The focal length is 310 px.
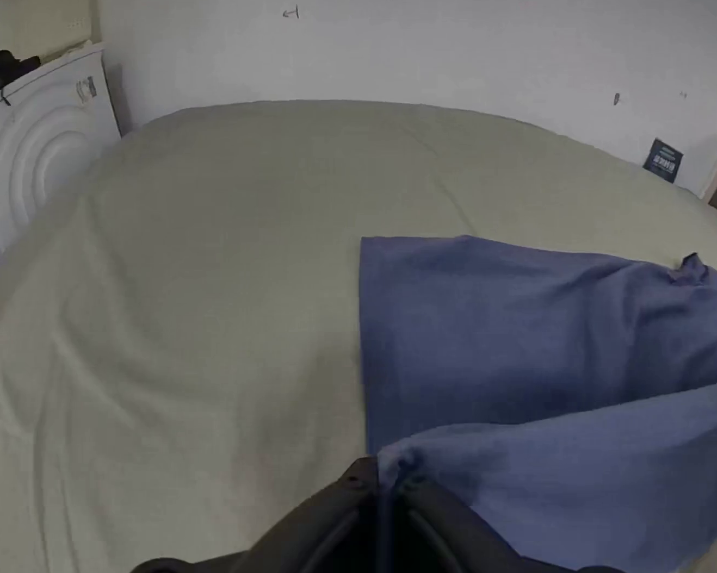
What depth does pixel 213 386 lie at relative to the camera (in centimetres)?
18.0

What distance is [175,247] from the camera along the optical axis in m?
0.282

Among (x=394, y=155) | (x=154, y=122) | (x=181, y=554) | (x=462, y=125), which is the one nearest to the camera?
(x=181, y=554)

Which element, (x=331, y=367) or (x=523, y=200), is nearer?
(x=331, y=367)

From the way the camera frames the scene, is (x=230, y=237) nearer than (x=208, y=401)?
No

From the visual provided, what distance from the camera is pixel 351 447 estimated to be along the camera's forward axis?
15.5cm

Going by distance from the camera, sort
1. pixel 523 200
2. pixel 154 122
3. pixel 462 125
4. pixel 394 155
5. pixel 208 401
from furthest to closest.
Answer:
1. pixel 154 122
2. pixel 462 125
3. pixel 394 155
4. pixel 523 200
5. pixel 208 401

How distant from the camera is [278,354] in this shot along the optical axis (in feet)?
0.647

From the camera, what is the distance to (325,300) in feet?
0.752

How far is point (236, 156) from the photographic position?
0.444 m

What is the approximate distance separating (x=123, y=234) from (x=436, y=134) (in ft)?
1.734

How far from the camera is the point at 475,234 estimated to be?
0.290 metres

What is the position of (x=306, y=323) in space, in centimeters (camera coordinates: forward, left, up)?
(21.4, 3.7, -2.6)

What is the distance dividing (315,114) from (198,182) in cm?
37.0

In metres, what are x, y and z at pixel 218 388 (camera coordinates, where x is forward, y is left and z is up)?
(0.180, 0.092, -0.063)

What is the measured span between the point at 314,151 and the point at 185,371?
0.367 metres

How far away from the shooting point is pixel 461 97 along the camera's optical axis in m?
0.762

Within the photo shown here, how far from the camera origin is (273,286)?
240mm

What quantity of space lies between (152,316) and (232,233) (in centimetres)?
11.2

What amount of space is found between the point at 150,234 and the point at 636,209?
2.468 ft

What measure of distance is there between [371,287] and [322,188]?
6.77 inches

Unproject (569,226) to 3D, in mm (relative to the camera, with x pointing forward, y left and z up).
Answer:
(321, -256, 84)

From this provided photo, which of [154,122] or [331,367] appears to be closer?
[331,367]
